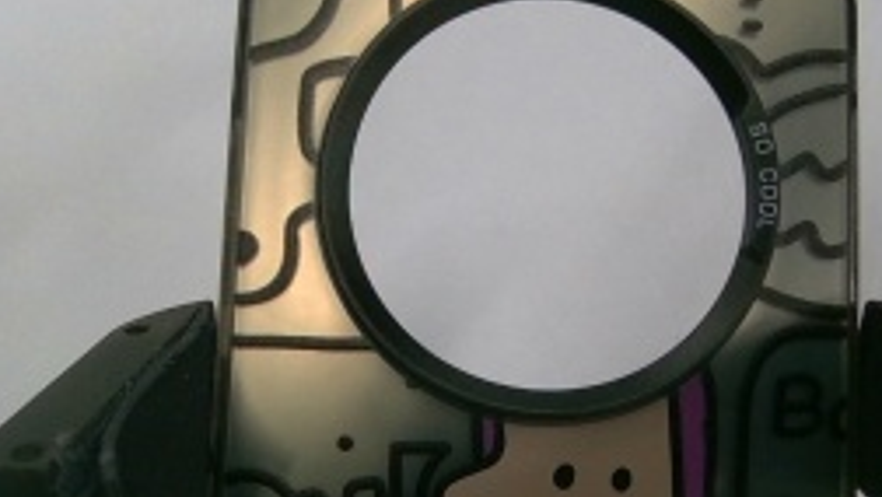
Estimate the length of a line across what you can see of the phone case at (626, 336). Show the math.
Physical size ≈ 7.1 cm
Opposite edges: (222, 333), (852, 339)
Apparent size = sqrt((852 - 222)^2 + (339 - 333)^2) = 630 px
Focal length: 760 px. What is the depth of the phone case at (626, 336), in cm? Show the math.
Depth = focal length * physical size / apparent size = 760 * 7.1 / 630 = 8.6 cm
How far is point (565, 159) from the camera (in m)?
0.25
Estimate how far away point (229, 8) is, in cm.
23.0
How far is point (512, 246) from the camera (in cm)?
22.3
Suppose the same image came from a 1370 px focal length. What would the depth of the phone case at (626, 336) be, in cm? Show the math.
Depth = focal length * physical size / apparent size = 1370 * 7.1 / 630 = 15.4 cm
